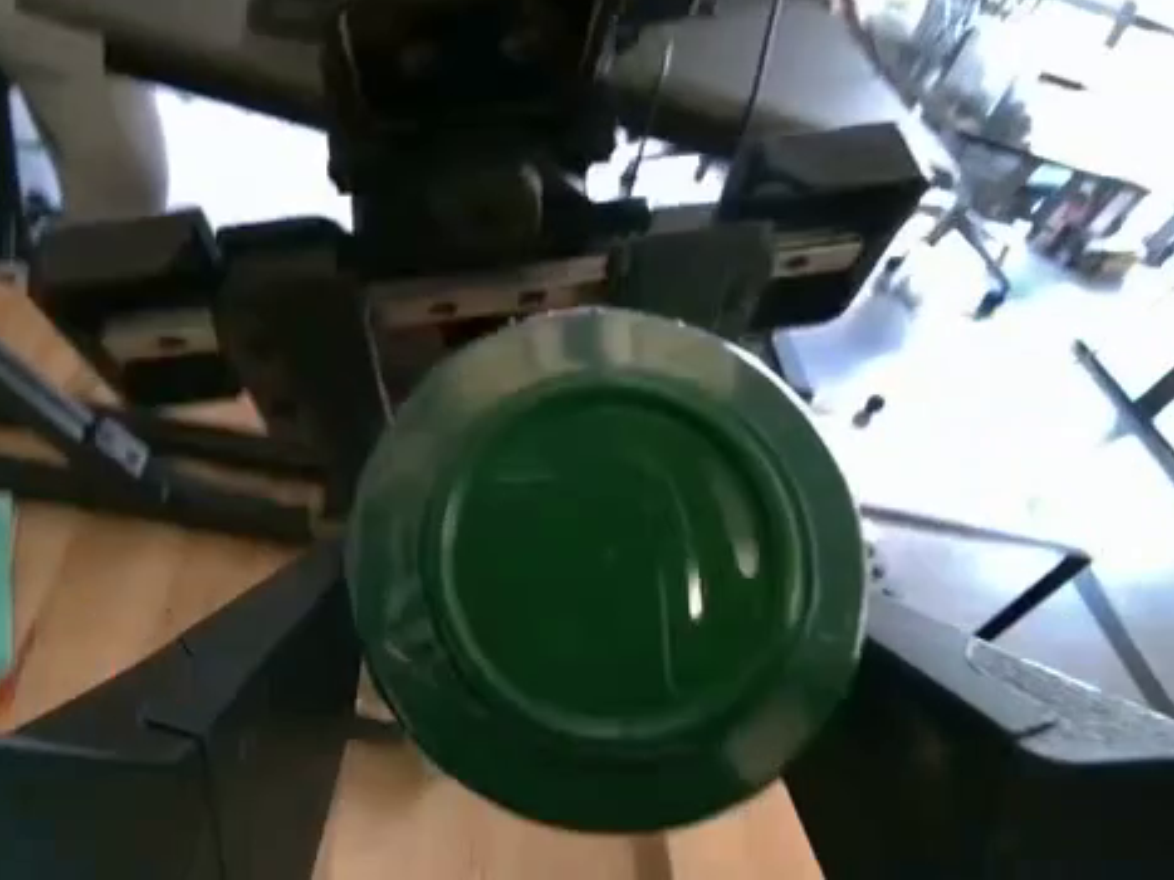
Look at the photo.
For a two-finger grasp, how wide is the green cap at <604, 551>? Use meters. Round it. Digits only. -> 0.04
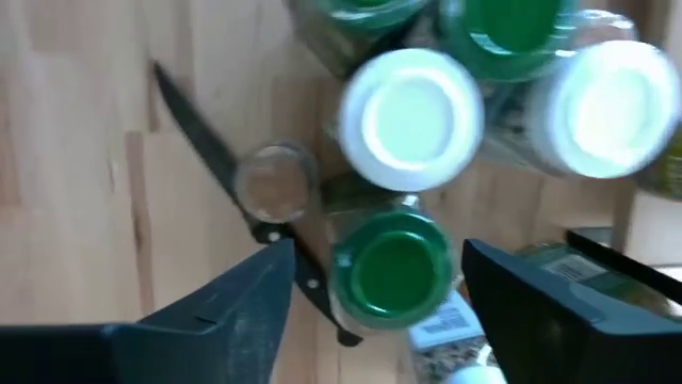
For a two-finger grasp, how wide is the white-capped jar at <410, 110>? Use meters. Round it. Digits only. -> 0.05
